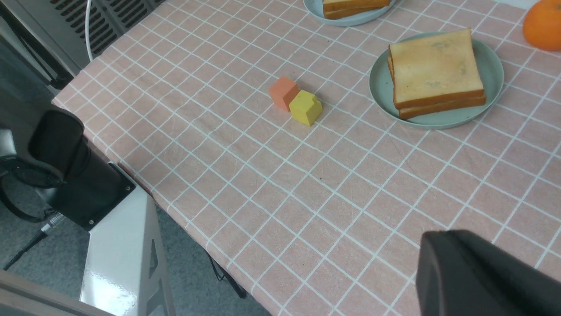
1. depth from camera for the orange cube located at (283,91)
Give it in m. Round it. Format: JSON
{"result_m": 0.62}
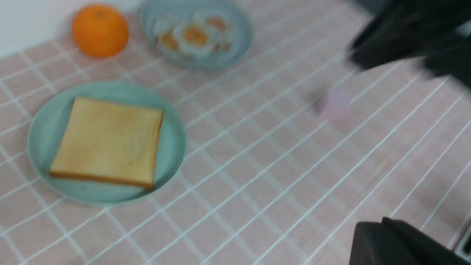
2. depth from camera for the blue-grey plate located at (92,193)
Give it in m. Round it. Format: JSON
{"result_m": 0.48}
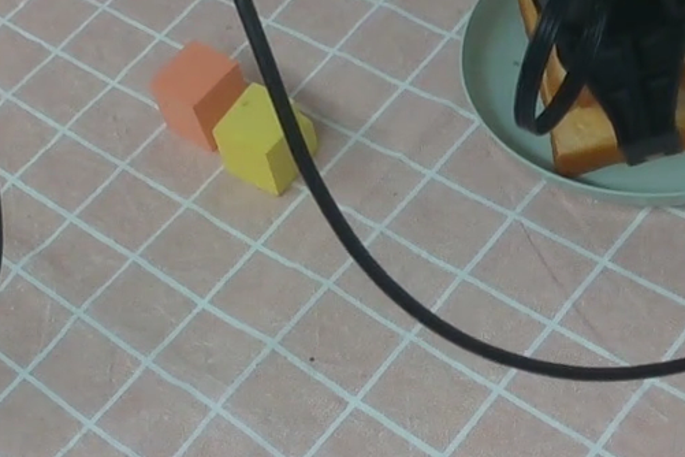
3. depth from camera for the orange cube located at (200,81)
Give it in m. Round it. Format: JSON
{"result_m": 0.62}
